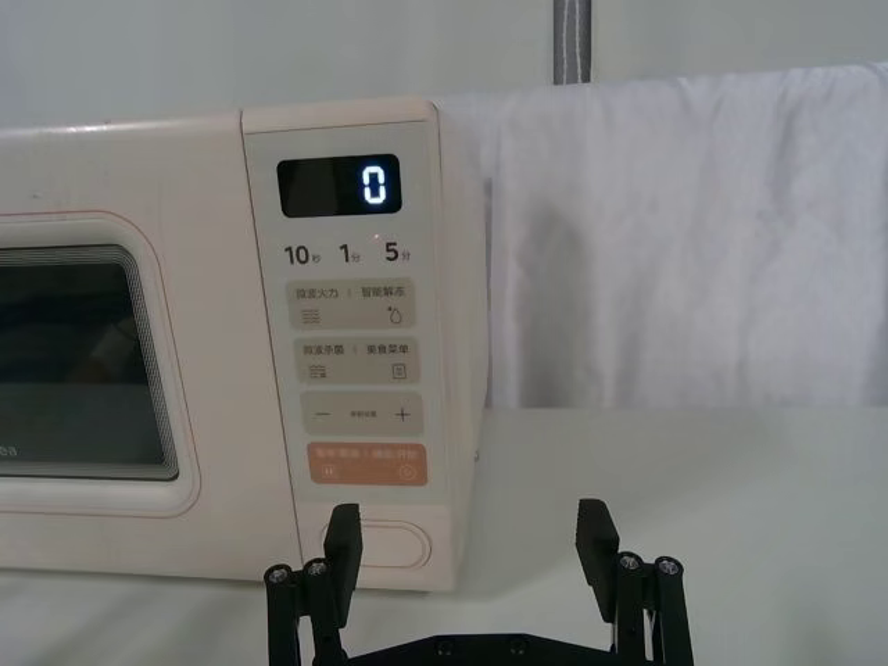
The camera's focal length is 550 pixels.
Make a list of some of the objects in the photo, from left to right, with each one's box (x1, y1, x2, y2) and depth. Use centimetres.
white microwave oven: [0, 99, 487, 590], 25.2 cm
white cloth curtain: [441, 65, 888, 408], 53.9 cm

